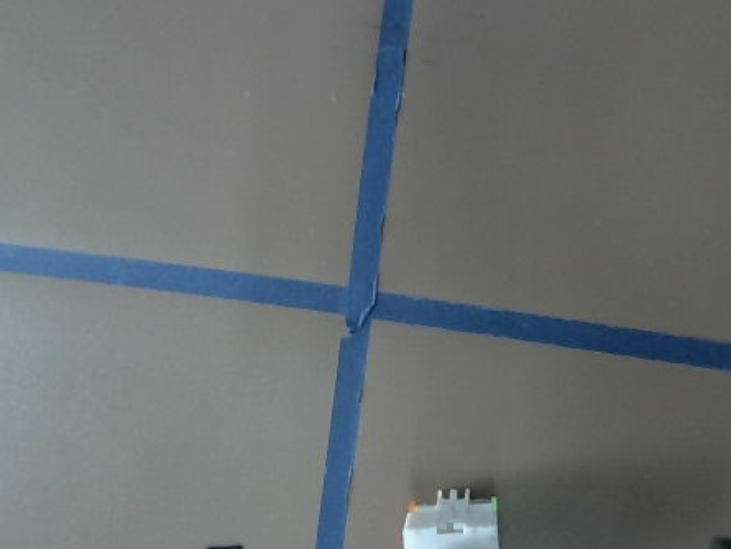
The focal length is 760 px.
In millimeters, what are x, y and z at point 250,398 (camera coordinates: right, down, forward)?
(-41, 45, 277)

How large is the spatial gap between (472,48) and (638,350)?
0.384 feet

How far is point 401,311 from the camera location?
265 millimetres

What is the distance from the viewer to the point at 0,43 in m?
0.28

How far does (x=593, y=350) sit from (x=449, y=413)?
0.180 feet

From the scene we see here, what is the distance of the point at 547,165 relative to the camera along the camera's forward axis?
0.26 m

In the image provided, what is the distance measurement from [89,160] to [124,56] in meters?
0.04

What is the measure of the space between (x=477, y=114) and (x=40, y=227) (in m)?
0.16

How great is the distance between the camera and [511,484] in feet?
0.87

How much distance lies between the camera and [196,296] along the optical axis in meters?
0.28

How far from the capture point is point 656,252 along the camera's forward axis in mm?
252

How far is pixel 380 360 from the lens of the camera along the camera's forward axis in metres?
0.27

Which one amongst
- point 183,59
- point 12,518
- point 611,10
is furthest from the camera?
point 12,518

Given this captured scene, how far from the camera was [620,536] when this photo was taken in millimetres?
262

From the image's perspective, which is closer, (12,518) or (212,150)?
(212,150)

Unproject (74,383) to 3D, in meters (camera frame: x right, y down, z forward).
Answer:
(-0.105, 0.040, 0.284)

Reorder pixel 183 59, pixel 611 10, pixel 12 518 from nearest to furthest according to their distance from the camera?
pixel 611 10 < pixel 183 59 < pixel 12 518

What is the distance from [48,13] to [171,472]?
16.8 centimetres

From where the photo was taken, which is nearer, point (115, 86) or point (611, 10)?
point (611, 10)

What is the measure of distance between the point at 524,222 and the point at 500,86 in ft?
0.15

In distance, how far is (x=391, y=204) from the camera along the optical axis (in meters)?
0.26

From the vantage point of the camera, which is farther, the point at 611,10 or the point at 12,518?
the point at 12,518

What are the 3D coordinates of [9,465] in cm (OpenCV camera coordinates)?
(-13.2, 7.1, 29.0)
